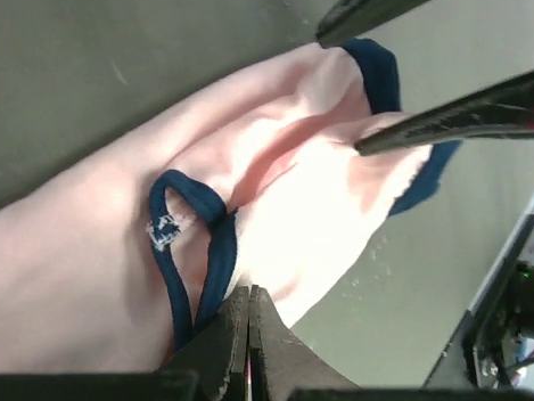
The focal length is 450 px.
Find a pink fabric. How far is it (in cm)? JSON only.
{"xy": [47, 288], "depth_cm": 10.1}
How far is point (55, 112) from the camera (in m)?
0.107
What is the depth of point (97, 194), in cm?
10.9
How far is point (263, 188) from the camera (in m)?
0.131
